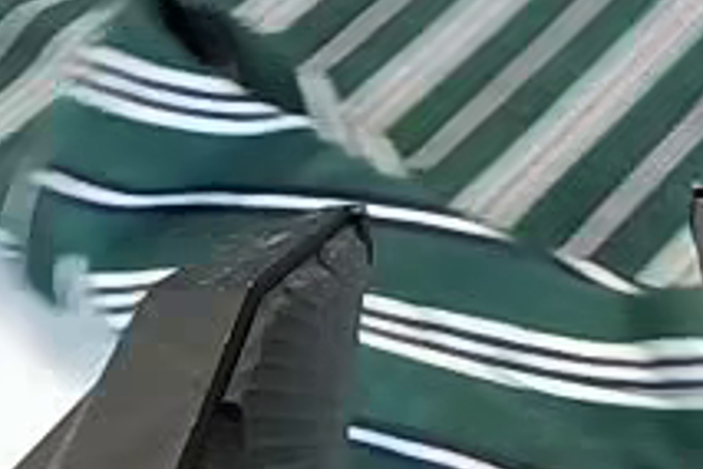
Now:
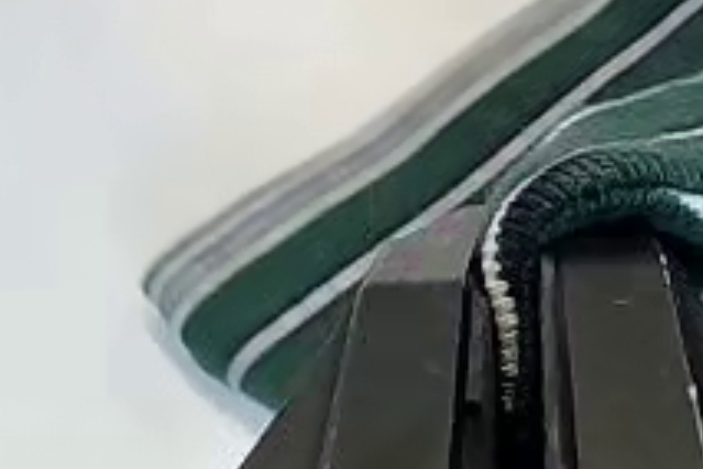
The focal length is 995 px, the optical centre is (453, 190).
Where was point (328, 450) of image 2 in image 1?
on the gripper
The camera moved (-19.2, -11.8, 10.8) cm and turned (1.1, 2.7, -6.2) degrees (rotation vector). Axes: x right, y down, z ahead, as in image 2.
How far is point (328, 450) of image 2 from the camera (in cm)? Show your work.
In image 1: it moves with the camera, so can't triangulate
Estimated depth ≈ 6.5 cm
